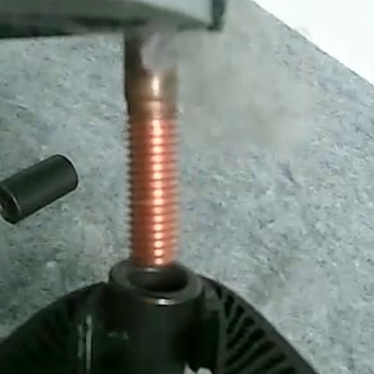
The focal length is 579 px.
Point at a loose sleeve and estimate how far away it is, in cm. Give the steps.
Pixel: (33, 188)
Edges: (24, 168), (44, 207)
Apparent size = sqrt((44 - 24)^2 + (207 - 168)^2) = 44 px
Actual size: about 1.8 cm
Distance = focal length * actual size / apparent size = 579 * 1.8 / 44 = 23.7 cm
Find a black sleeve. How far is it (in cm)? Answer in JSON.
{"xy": [141, 360], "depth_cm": 11.5}
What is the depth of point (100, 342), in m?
0.115
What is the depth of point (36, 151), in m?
0.269
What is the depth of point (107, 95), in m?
0.318
